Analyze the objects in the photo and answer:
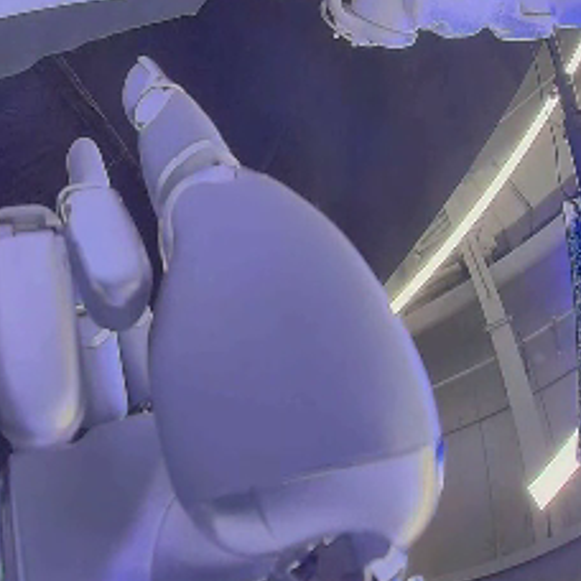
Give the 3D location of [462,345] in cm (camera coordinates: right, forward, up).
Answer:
(139.2, 270.5, -38.5)

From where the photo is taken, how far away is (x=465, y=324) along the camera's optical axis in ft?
9.03

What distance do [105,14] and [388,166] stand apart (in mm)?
936

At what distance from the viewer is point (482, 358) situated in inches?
98.86

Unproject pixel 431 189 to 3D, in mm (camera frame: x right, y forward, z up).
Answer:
(509, 1176, 260)

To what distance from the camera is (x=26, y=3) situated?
17.3 cm

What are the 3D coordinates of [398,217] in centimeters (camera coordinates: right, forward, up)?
(38.4, 119.4, 18.9)

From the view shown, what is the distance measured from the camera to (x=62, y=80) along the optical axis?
1.753 feet

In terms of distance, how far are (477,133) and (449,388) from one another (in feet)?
6.44

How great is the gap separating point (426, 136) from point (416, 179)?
0.407ft

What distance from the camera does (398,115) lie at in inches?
39.44

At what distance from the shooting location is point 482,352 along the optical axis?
8.300 ft

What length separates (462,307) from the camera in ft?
9.29

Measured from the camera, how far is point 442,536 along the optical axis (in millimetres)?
2061

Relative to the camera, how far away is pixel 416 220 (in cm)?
122.2
